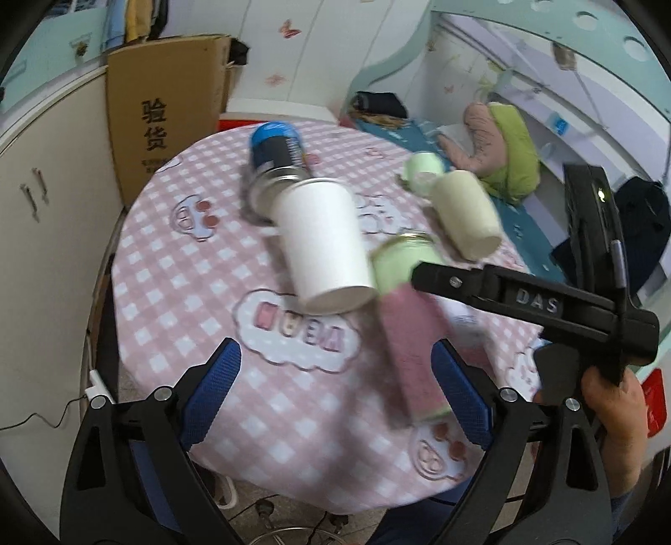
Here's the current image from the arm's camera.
Of the spot at pixel (382, 77) and the spot at pixel (148, 275), the one with the larger depth is the spot at pixel (382, 77).
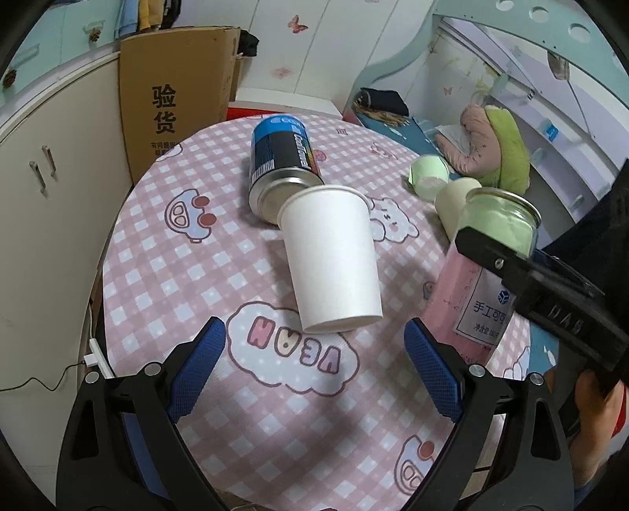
Of the spot at pixel (322, 193) and the spot at pixel (409, 281), the one with the larger depth is the spot at pixel (409, 281).
